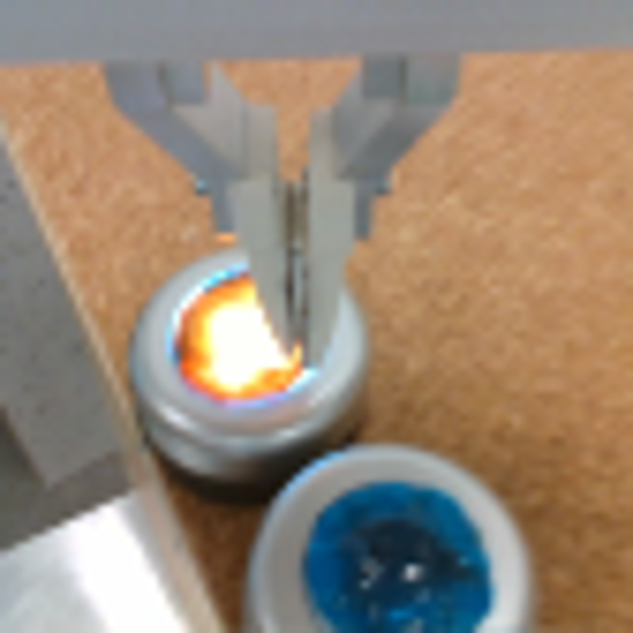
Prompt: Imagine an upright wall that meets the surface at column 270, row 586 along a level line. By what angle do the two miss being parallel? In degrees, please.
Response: Roughly 82°.

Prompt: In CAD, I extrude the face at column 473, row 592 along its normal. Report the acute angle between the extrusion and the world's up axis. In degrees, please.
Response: Roughly 28°.

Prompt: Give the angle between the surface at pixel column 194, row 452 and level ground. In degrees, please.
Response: Roughly 76°.

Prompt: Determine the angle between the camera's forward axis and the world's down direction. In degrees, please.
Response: Roughly 35°.

